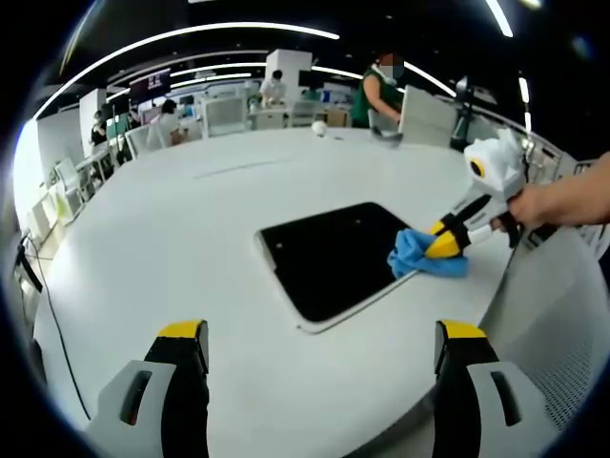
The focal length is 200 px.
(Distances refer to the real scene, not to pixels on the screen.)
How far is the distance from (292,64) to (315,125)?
17.202 feet

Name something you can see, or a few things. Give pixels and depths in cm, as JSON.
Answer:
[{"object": "white table", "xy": [172, 219], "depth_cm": 29.4}]

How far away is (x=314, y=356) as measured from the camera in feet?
0.504

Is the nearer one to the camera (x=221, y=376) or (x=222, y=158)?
(x=221, y=376)

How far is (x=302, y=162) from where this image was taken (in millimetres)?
545

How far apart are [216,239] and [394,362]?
266 mm

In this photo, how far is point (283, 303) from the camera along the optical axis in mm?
195

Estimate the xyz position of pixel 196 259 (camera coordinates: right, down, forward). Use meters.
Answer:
(-0.155, 0.034, 0.231)

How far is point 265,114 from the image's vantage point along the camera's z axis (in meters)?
2.415

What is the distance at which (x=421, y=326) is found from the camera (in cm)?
17.7

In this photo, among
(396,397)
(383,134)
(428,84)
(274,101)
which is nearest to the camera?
(396,397)

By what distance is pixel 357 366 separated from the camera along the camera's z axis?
0.146 meters

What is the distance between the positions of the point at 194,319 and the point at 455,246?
0.309 metres

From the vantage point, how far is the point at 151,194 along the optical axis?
374 millimetres

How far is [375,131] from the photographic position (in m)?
0.890

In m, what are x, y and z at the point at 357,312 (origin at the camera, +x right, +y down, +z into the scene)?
(0.043, 0.080, 0.193)

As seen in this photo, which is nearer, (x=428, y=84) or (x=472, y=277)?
(x=472, y=277)

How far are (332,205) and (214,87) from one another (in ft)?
20.742
